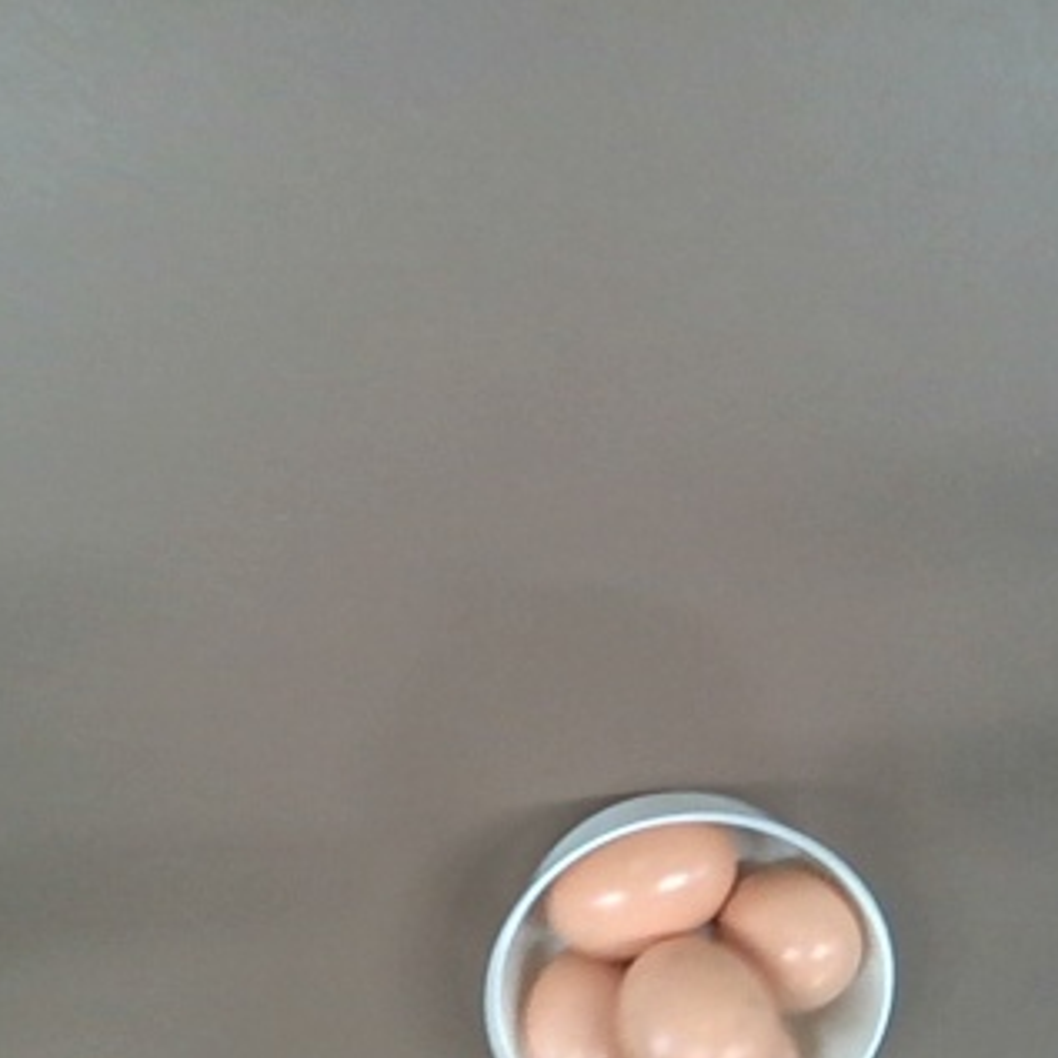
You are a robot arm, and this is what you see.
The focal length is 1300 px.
the egg at pixel x=652, y=886 grasp width (metres) = 0.03
real length of the egg at pixel x=652, y=886 (metres) = 0.06
